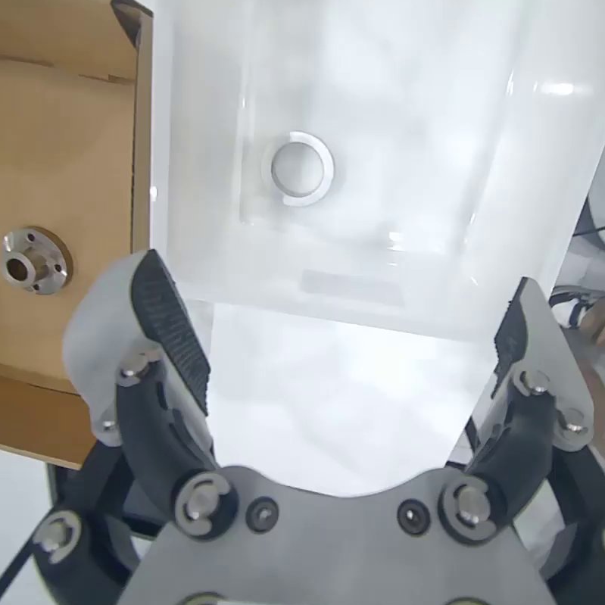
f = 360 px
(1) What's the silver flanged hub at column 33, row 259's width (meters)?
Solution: My estimate is 0.055 m.
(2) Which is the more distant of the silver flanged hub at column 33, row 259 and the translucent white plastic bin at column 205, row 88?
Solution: The silver flanged hub, it's more distant.
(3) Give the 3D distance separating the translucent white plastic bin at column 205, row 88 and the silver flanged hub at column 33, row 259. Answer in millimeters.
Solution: My estimate is 191 mm.
